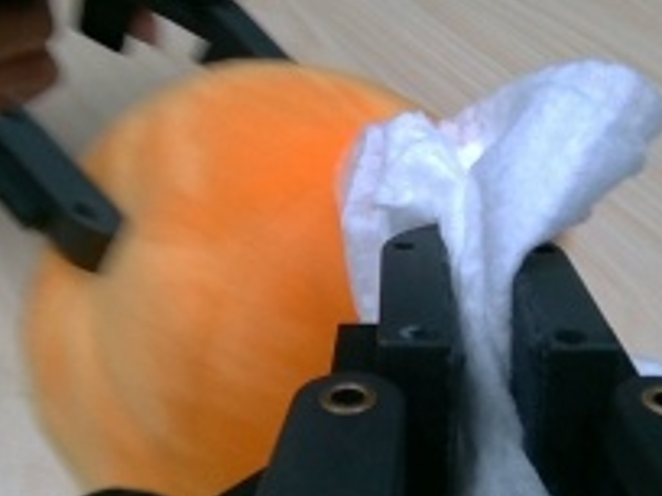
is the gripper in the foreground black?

Yes, the gripper in the foreground is black.

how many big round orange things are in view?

There is one big round orange thing.

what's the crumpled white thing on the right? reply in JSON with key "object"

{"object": "tissue or cloth"}

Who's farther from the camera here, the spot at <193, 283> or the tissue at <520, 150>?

I'd go with the spot at <193, 283>.

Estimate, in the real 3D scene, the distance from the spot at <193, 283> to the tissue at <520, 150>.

My estimate is 0.062 metres.

